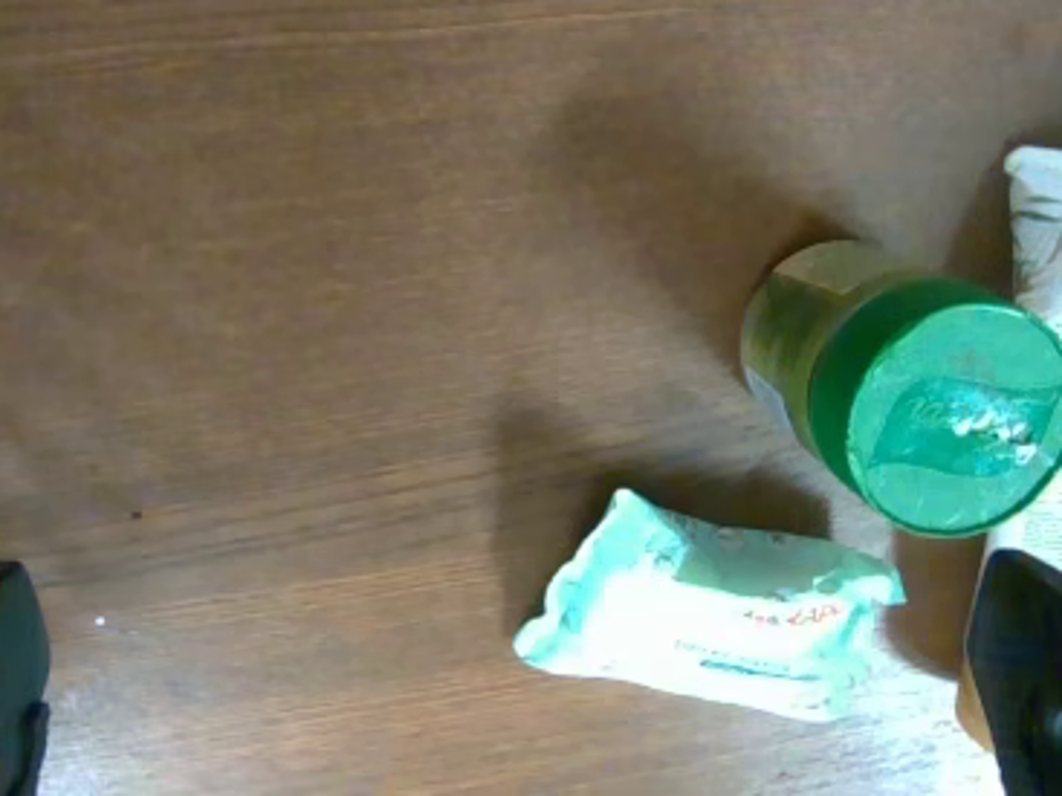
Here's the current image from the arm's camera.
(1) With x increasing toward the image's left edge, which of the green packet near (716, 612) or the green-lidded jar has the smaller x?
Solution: the green-lidded jar
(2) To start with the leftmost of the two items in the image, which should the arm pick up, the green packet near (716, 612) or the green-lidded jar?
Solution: the green packet
